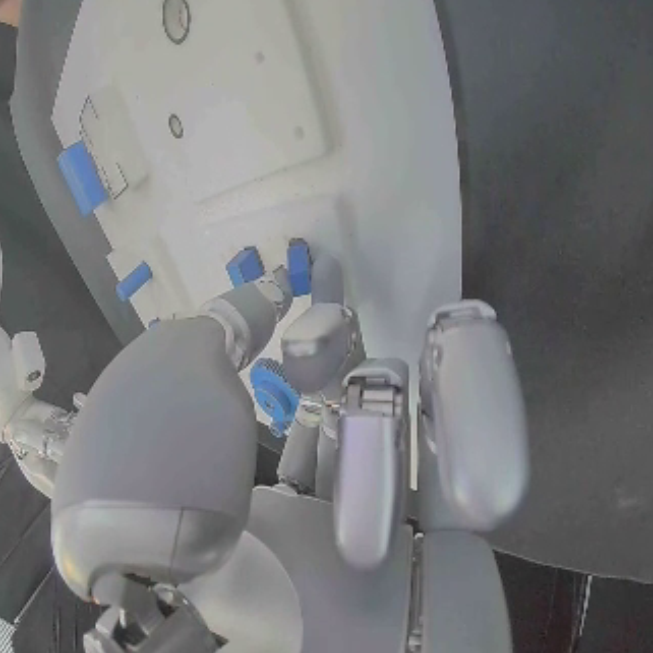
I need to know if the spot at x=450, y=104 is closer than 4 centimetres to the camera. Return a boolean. false
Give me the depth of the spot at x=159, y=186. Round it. approx. 17 centimetres
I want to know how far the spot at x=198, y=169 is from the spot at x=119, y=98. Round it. approx. 9 centimetres
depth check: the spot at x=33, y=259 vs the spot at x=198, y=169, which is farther the spot at x=33, y=259
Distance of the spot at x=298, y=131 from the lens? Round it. approx. 10 centimetres
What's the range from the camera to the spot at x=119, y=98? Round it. approx. 13 centimetres
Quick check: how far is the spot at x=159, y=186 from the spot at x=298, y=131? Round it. approx. 13 centimetres
